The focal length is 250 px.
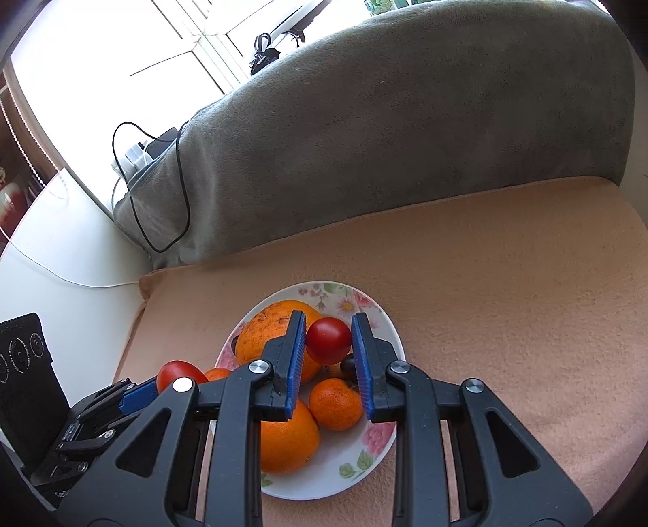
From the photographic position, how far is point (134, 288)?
456mm

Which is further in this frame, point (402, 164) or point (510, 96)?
point (402, 164)

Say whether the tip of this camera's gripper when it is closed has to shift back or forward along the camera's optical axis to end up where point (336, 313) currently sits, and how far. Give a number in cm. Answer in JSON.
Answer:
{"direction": "forward", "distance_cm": 6.9}

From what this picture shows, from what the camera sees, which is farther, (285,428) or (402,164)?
(402,164)

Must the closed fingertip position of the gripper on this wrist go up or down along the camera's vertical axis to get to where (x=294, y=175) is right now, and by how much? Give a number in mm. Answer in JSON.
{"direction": "up", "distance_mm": 112}

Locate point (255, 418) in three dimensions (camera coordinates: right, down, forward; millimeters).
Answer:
(-20, 47, 59)

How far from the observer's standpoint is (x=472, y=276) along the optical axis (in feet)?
0.563

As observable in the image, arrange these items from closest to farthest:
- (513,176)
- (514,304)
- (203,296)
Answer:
(514,304), (513,176), (203,296)

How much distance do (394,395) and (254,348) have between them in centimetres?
11.4

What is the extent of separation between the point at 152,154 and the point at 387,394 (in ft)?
1.445

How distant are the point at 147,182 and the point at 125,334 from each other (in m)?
0.381

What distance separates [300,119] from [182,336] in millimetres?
341

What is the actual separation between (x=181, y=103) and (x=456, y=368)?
1.012 meters

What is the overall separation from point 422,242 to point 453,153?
3.35 inches

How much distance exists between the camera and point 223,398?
0.061 metres

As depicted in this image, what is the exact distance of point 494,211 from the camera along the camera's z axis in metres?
0.187

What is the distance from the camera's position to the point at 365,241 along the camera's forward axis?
9.78 inches

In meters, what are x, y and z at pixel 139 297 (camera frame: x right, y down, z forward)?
(-0.439, 0.098, 0.465)

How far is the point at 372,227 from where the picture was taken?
0.826ft

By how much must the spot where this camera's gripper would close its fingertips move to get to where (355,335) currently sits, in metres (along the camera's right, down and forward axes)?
(0.012, -0.002, -0.025)

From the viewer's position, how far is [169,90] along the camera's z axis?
60.5 centimetres

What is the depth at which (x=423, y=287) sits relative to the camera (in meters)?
0.190

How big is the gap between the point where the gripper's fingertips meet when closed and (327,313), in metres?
0.076

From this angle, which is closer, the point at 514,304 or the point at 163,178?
the point at 514,304

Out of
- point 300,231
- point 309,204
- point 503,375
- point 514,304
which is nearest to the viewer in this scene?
point 503,375

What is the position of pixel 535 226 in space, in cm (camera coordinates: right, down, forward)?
(18.0, -2.5, 15.7)

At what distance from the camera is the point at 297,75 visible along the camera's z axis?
153mm
